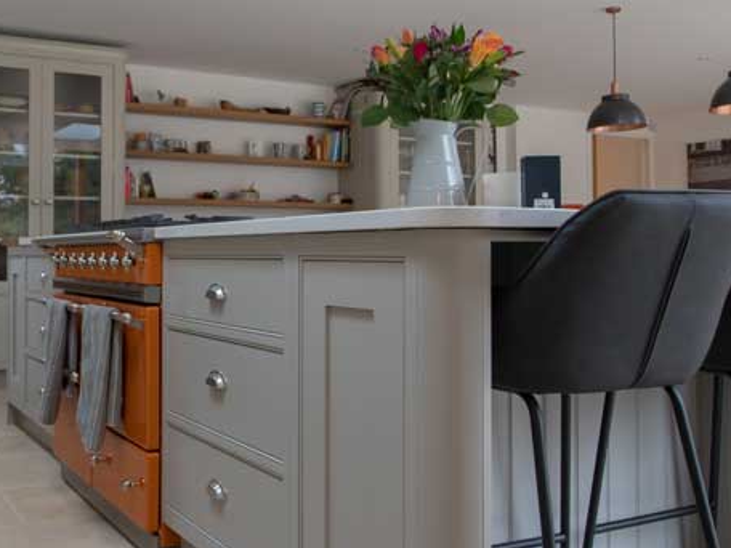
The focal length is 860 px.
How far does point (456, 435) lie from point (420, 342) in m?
0.14

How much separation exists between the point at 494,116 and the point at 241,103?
5391 mm

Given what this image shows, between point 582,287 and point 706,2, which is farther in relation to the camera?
point 706,2

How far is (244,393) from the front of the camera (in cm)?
178

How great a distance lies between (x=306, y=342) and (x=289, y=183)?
18.9 ft

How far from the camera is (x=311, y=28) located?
215 inches

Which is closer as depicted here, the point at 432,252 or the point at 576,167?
the point at 432,252

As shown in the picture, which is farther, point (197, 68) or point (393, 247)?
point (197, 68)

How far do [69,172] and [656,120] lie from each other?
6094 millimetres

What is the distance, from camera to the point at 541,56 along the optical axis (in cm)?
635

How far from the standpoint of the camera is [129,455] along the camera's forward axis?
226 centimetres

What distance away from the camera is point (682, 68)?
22.3 feet

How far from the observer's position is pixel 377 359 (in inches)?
54.2

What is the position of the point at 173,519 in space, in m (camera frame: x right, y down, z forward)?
(-0.48, 0.61, 2.12)

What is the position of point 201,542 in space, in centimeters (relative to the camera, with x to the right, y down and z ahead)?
(-38, 62, 199)

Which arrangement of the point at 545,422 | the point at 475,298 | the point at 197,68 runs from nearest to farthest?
the point at 475,298 → the point at 545,422 → the point at 197,68

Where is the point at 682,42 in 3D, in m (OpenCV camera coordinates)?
(2.15, -1.59, 5.97)

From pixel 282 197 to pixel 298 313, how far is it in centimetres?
570

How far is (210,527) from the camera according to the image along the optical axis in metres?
1.94

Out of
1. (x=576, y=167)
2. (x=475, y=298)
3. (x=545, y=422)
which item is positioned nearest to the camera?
(x=475, y=298)

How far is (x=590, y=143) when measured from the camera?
8946mm

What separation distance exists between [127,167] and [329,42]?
1844 mm

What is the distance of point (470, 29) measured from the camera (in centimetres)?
579
